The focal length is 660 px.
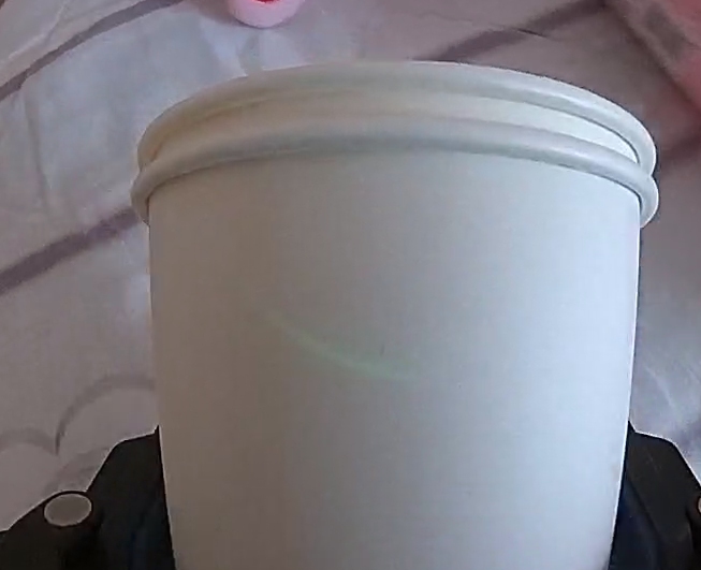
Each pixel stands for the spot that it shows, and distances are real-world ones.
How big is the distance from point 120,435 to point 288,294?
10.7 centimetres

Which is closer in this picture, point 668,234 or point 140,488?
point 140,488

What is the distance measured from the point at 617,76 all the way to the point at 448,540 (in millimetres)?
170

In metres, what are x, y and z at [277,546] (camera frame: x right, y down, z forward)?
(-0.008, 0.029, 0.070)

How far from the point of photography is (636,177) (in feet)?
0.242

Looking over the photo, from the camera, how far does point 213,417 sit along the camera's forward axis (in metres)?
0.073

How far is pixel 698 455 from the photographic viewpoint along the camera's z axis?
0.149 m

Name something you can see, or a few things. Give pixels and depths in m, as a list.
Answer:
- white paper cup (394, 448): 0.067 m

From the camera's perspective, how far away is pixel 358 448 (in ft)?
0.220

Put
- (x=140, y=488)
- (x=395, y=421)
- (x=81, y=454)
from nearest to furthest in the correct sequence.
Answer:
(x=395, y=421) < (x=140, y=488) < (x=81, y=454)

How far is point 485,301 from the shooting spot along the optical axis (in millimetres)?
66

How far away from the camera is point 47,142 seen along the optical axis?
183mm

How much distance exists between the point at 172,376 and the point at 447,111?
0.045 meters

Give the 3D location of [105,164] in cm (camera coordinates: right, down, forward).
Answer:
(-7.1, -3.3, 18.0)

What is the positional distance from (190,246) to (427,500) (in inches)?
1.50

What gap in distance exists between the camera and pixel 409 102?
0.063 m

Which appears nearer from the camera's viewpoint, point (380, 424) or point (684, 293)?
point (380, 424)

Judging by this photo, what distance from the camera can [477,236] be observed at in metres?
0.066
